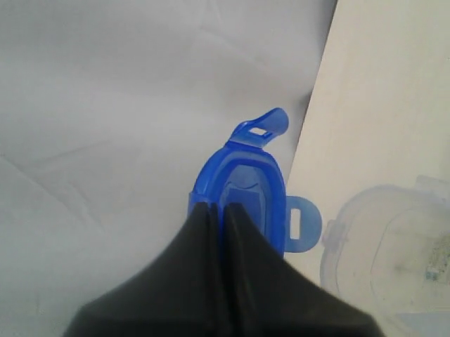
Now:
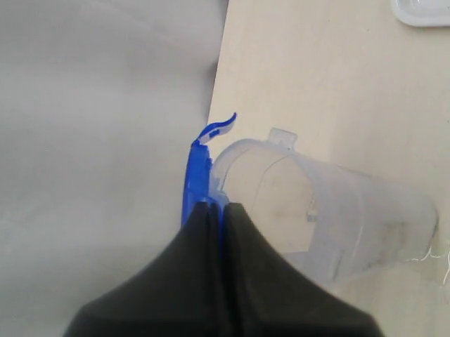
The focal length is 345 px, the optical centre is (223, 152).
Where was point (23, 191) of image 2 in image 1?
[124, 205]
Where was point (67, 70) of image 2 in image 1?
[174, 94]
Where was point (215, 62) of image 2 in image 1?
[309, 91]
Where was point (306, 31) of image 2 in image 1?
[421, 65]
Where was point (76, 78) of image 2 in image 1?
[181, 102]
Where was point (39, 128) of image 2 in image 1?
[145, 147]
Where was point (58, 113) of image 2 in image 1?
[161, 134]
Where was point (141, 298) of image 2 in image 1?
on the gripper
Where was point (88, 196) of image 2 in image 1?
[179, 216]
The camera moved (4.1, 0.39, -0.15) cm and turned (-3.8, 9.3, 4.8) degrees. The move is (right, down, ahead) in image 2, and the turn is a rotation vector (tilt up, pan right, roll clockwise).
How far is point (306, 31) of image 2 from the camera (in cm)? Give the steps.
In image 1: (421, 65)
Lens distortion: small
Corrected for the turn = (421, 65) rotated by (3.8, -9.3, -4.8) degrees = (347, 34)
Parallax in x = 347 - 306 = 41 px
Pixels from centre = 347 - 223 = 124 px
Depth = (focal length * move right - pixels from centre * move ahead) / parallax = (345 * 4.1 - 124 * (-0.15)) / 41 = (1414.5 - (-18.6)) / 41 = 1433.1 / 41 = 35.0 cm
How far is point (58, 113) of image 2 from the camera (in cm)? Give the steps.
In image 1: (161, 134)
Lens distortion: small
Corrected for the turn = (161, 134) rotated by (3.8, -9.3, -4.8) degrees = (98, 118)
Parallax in x = 98 - 58 = 40 px
Pixels from centre = 98 - 223 = -125 px
Depth = (focal length * move right - pixels from centre * move ahead) / parallax = (345 * 4.1 - (-125) * (-0.15)) / 40 = (1414.5 - 18.75) / 40 = 1395.75 / 40 = 34.9 cm
